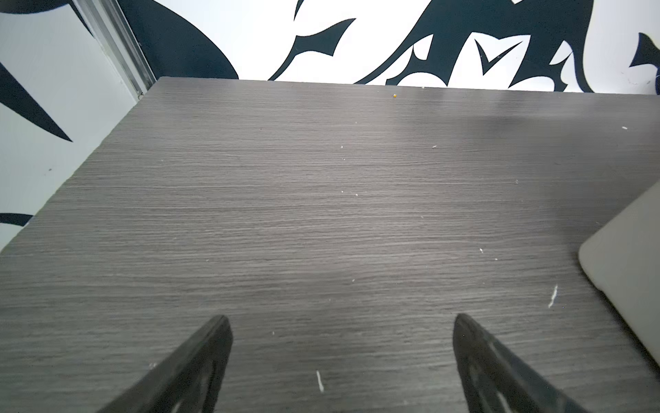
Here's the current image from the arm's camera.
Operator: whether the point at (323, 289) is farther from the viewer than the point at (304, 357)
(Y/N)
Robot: Y
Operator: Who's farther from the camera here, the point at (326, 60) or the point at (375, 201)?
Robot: the point at (326, 60)
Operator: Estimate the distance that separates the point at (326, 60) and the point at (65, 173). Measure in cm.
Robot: 38.1 cm
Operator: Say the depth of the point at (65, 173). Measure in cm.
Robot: 27.7 cm
